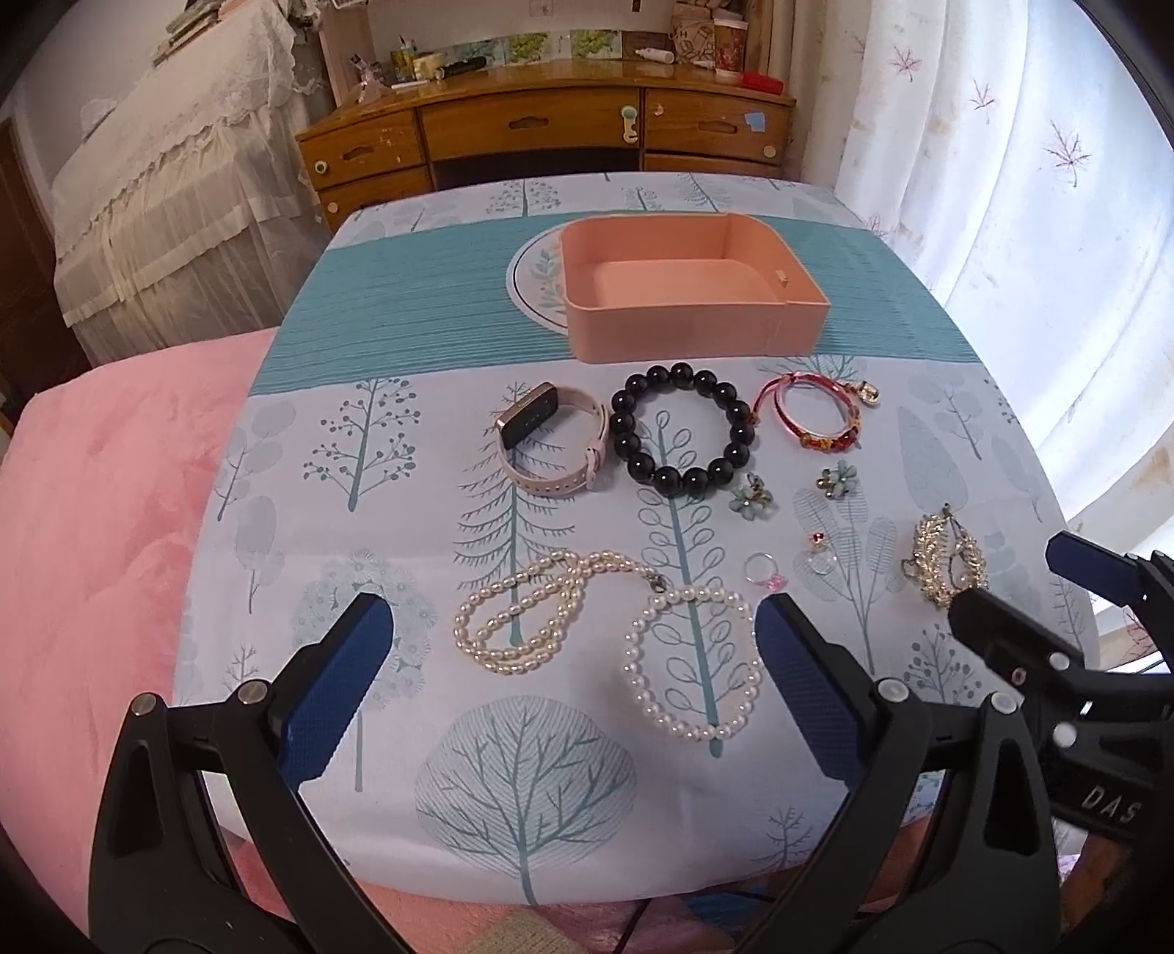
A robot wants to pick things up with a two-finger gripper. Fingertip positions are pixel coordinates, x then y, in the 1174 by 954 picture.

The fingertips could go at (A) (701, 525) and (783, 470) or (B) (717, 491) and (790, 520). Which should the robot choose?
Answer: A

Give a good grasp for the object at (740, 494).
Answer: [[722, 516], [771, 484]]

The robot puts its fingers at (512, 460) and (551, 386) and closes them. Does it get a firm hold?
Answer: No

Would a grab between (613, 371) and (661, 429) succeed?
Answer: No

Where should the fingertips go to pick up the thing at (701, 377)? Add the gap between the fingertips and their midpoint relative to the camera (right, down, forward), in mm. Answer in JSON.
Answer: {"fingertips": [[577, 383], [602, 504]], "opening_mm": 86, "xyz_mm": [7, -14, 257]}

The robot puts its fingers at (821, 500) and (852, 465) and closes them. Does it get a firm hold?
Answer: Yes

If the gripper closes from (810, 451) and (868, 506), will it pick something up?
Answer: Yes

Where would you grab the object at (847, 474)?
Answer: [[817, 459], [856, 502]]

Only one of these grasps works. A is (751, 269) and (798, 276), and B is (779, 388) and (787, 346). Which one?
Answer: A

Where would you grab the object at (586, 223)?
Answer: [[542, 282], [588, 283]]

